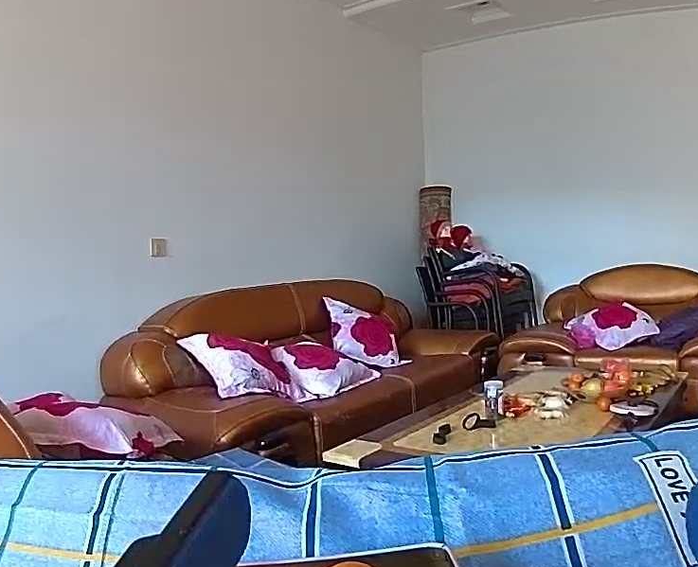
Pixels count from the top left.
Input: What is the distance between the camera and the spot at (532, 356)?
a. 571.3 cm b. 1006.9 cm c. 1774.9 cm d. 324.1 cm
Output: d
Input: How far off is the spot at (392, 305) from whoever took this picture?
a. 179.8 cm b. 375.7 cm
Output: b
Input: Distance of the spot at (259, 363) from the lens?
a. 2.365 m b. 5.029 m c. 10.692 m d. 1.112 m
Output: a
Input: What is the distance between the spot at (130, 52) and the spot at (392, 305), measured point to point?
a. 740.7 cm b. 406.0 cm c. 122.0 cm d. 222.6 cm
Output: d
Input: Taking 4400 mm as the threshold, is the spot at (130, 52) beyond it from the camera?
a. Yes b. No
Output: b
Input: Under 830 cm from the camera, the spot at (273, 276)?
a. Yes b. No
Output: a
